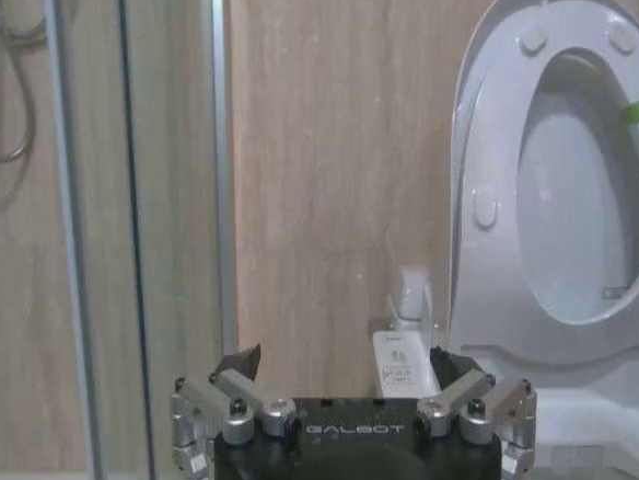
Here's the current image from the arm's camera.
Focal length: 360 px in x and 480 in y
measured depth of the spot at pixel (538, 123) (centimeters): 54.7
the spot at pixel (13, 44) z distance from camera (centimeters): 86.0
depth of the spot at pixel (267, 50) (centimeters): 76.4
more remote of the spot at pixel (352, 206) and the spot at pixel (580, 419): spot at pixel (352, 206)
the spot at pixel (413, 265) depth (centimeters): 82.6
